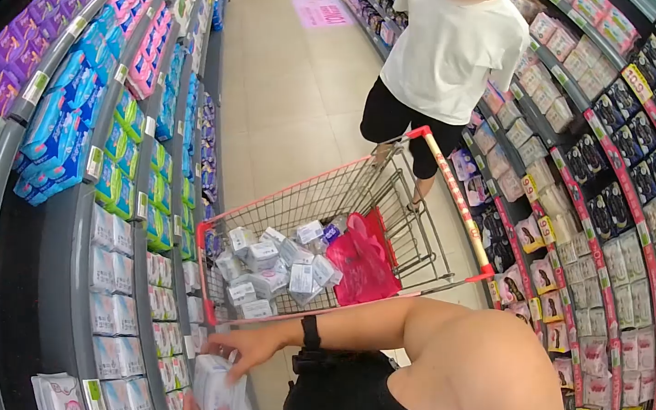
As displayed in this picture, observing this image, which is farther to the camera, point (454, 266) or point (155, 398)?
point (454, 266)

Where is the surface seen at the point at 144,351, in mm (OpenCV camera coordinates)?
(-451, 353, 512)

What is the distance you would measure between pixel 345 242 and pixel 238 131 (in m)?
1.25

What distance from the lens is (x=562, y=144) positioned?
2.579 feet

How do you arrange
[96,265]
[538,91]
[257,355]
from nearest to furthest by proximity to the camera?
[257,355] → [96,265] → [538,91]

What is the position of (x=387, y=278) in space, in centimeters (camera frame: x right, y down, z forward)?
(20.0, 24.7, 91.0)

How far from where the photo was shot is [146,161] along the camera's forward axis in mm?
749

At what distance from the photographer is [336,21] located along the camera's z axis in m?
2.24

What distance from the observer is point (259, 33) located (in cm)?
210.3

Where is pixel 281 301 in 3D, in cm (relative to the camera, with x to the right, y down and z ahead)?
(-17.7, 36.1, 100.7)

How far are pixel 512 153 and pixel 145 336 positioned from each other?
1.53 metres

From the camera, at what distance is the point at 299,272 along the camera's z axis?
91.4cm

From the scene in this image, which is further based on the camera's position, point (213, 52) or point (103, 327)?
point (213, 52)

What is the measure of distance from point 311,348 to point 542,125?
114.3cm

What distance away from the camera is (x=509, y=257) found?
1.27 m

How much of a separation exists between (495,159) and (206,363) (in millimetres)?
1424

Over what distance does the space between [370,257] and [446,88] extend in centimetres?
63.6

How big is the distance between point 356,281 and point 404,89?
0.75m

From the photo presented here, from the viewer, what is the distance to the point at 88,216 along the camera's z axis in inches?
17.30

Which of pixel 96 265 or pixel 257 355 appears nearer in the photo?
pixel 257 355

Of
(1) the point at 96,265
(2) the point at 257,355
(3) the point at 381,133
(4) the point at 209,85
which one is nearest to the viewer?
(2) the point at 257,355

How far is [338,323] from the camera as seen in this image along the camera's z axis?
41.8 centimetres

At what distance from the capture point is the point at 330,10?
222.1 cm
